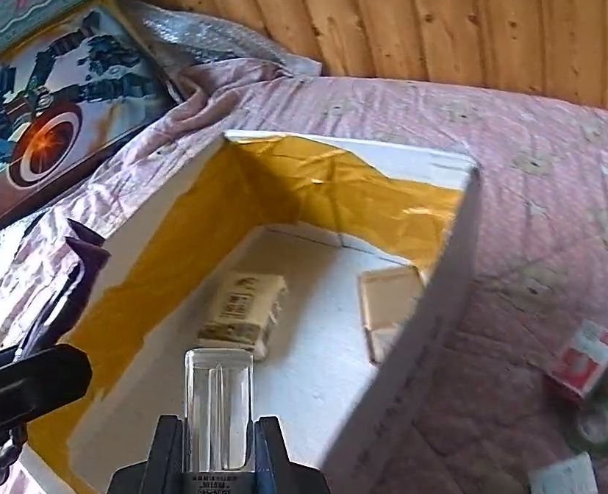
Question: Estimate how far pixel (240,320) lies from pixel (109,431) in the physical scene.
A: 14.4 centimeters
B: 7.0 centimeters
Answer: A

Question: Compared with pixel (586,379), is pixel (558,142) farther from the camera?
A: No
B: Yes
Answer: B

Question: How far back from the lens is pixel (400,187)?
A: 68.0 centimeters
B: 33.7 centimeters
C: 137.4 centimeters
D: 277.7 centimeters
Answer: B

